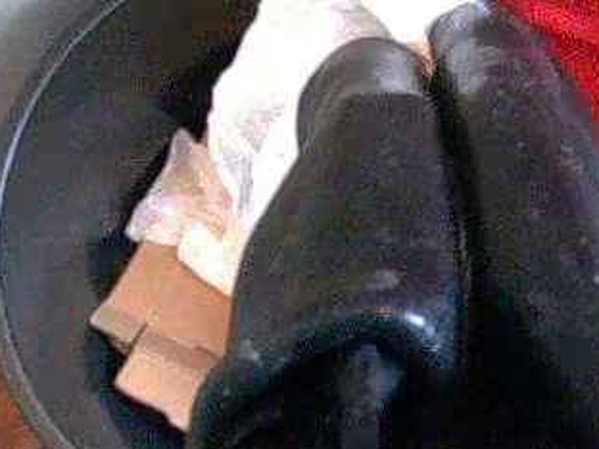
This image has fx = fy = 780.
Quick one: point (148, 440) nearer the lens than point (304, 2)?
no
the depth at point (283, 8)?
about 11.5 centimetres
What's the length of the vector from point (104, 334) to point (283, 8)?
about 36.1 centimetres
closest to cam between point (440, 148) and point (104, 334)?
point (440, 148)
